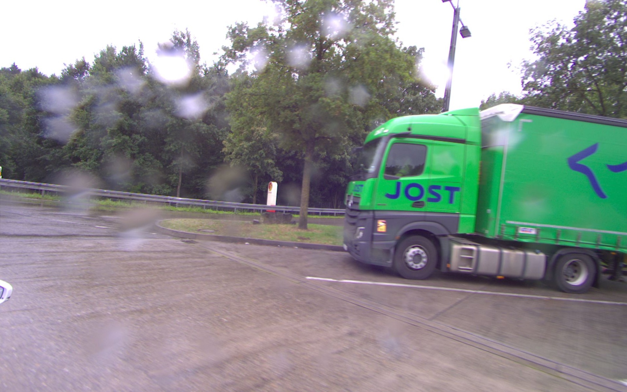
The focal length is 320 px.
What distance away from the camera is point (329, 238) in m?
10.8

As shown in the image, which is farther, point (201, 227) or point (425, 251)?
point (201, 227)

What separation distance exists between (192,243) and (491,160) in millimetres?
7937

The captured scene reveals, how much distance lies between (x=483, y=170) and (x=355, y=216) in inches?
128

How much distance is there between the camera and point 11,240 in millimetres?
6427

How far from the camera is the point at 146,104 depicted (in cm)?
2941

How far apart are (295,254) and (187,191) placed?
27.4 metres

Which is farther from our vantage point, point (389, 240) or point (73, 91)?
point (73, 91)

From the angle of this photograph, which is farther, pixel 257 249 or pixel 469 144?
pixel 257 249

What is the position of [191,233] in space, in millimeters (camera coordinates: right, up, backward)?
(-3748, -828, -9789)

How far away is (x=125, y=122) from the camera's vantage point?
28.4 m

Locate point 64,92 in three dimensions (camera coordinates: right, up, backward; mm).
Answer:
(-26107, 11261, -33641)

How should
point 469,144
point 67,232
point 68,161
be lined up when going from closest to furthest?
point 469,144
point 67,232
point 68,161

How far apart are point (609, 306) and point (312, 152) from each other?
936cm

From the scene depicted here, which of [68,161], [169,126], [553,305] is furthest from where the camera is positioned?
[68,161]

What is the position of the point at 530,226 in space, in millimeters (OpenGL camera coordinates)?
(4879, -483, -7300)

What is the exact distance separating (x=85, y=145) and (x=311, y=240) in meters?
31.2

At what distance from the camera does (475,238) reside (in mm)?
8735

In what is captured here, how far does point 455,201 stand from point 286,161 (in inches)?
861

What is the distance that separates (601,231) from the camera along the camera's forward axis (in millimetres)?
7464

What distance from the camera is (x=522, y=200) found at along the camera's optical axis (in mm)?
7255

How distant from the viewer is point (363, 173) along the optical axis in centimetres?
748

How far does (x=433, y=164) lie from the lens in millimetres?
7136
